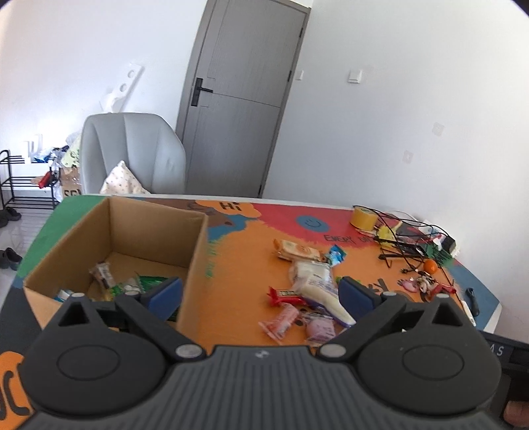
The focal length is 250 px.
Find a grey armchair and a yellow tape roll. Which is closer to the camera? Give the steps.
Grey armchair: at (132, 152), depth ≈ 85.4 cm
Yellow tape roll: at (362, 217), depth ≈ 68.1 cm
Depths: 68.1 < 85.4
Closer to the camera: yellow tape roll
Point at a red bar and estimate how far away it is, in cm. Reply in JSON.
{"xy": [284, 294], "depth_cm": 34.4}
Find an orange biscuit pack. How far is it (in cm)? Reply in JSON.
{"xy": [298, 248], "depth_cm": 45.7}
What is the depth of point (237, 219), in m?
0.566
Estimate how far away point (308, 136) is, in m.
1.648
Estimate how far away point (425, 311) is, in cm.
7.4
